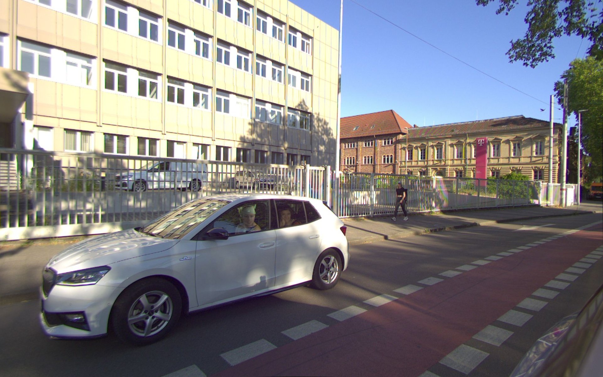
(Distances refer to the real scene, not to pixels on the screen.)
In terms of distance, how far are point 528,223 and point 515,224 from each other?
0.93 meters

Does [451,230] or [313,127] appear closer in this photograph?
[451,230]

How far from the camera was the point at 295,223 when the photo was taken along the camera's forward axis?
477 cm

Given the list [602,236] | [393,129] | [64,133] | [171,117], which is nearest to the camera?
[602,236]

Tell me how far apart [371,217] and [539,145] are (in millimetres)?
46952

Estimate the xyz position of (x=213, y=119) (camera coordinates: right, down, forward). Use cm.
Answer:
(-792, -593, 2941)

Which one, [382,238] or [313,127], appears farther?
[313,127]

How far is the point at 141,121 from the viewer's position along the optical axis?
24.9 meters

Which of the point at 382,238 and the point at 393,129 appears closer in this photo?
the point at 382,238

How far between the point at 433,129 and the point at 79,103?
55.7 metres

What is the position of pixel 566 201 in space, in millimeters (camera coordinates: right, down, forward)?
(21306, 1238, 24702)

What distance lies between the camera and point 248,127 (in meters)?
32.5

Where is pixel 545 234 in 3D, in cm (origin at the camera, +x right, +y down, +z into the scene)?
(821, 157, 1032)

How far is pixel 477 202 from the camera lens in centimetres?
2011

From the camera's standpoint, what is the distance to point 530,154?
153 feet

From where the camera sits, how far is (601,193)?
41.6m

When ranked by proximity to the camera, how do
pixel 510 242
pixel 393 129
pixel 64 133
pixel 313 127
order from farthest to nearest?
pixel 393 129 → pixel 313 127 → pixel 64 133 → pixel 510 242

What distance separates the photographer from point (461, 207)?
18.2m

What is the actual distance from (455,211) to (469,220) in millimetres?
3743

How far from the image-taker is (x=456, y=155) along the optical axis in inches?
2126

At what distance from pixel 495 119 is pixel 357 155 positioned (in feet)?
85.0

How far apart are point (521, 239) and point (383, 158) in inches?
2206

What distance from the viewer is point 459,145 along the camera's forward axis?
58013mm
